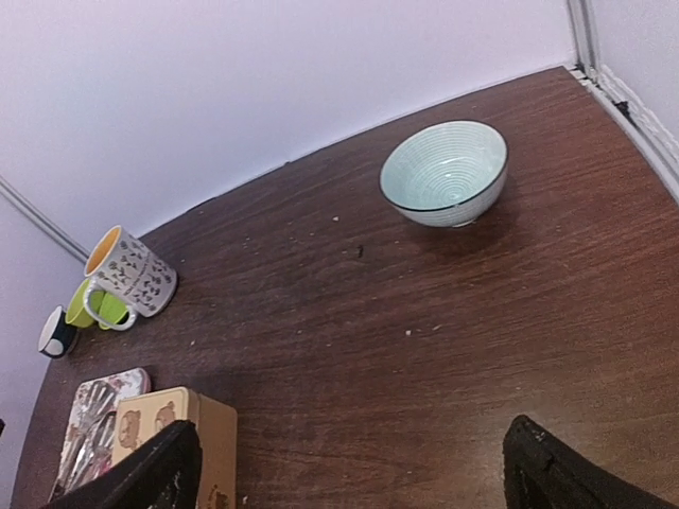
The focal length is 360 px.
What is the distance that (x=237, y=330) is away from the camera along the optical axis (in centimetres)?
37.1

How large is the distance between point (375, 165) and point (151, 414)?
0.363 metres

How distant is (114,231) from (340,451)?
1.394 feet

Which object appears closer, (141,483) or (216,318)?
(141,483)

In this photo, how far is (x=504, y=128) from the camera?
359 mm

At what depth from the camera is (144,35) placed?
39.7 cm

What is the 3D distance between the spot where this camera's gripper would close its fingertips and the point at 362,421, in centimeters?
16.9

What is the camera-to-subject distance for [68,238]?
77.8cm

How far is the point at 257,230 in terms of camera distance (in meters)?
0.469

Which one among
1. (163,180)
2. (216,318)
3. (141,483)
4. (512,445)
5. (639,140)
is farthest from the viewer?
(163,180)

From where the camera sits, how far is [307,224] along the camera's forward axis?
16.67 inches

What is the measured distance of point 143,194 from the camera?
0.644m

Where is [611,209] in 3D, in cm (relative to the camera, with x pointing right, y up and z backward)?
(22.0, 3.5, -23.9)

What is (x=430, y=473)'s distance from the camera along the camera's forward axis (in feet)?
0.652

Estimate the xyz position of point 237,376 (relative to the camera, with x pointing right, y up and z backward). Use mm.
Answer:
(-106, -123, -331)

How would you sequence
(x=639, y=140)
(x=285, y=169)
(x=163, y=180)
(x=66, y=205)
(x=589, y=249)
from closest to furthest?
(x=589, y=249) < (x=639, y=140) < (x=285, y=169) < (x=163, y=180) < (x=66, y=205)

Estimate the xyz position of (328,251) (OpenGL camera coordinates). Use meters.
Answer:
(-0.017, 0.000, -0.376)

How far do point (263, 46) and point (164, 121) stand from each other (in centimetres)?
21.7

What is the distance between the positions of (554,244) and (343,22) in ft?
1.177

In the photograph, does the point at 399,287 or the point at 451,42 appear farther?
the point at 451,42

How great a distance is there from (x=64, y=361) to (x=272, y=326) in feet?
1.955

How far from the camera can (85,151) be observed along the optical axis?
55.8 cm

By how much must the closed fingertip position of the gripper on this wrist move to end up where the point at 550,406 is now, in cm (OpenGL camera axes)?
(12.8, -4.3, -9.5)

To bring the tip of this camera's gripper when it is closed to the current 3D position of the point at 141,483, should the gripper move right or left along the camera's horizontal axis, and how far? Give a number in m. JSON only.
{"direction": "left", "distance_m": 0.048}

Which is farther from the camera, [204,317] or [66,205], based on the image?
[66,205]

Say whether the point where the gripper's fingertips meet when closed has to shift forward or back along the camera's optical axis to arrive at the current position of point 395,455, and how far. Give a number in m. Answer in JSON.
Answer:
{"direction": "forward", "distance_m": 0.126}

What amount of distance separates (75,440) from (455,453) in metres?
0.510
